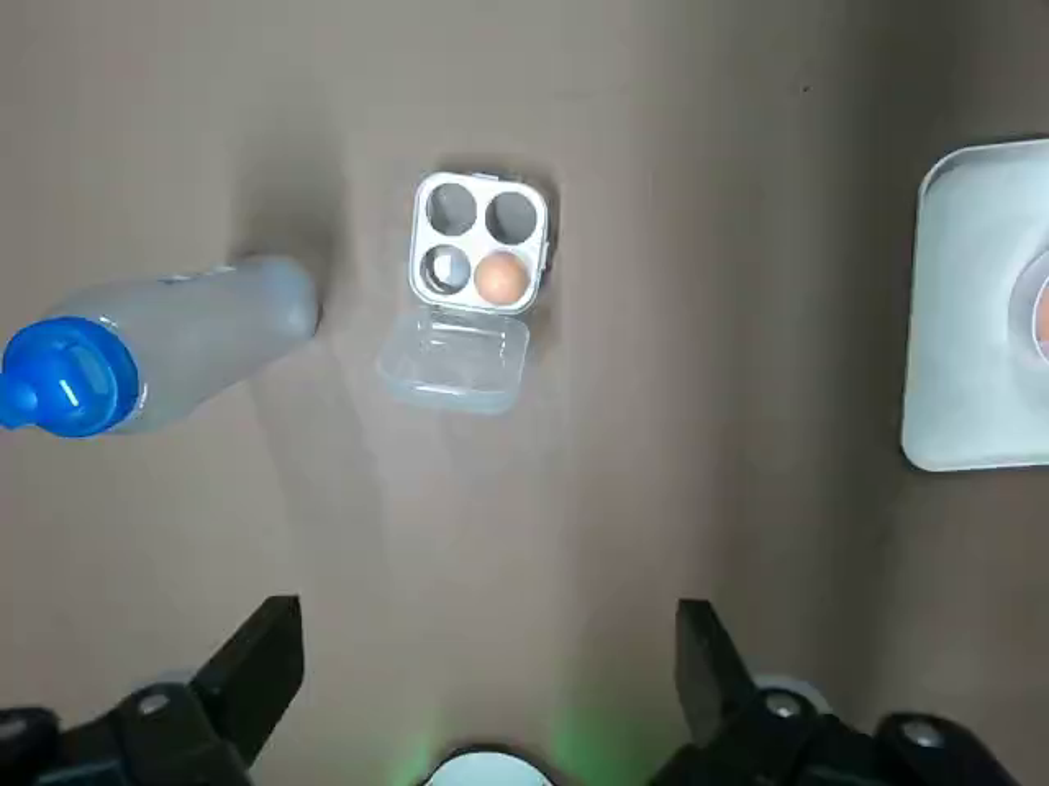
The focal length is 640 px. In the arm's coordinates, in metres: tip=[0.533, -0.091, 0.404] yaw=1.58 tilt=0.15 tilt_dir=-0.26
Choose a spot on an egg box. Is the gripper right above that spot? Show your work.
Egg box: pixel (476, 248)
Going straight down, the gripper lands at: (545, 332)
Offset right in the picture ≈ -0.052 m
Offset up in the picture ≈ 0.072 m
Picture right, in the arm's axes = (cos(yaw), sin(yaw)) = (cos(1.58), sin(1.58)) = (-0.009, 1.000)
Picture up, in the arm's axes = (-sin(yaw), cos(yaw)) = (-1.000, -0.009)
Move = offset right × picture right + offset up × picture up = -0.052 × (-0.009, 1.000) + 0.072 × (-1.000, -0.009) = (-0.072, -0.053) m
New position = tip + move = (0.533, -0.091) + (-0.072, -0.053) = (0.461, -0.144) m
Distance to move = √((-0.072)² + (-0.053)²) = 0.089 m
Lined up (within 0.02 m)? 0.089 ≥ 0.02, so no
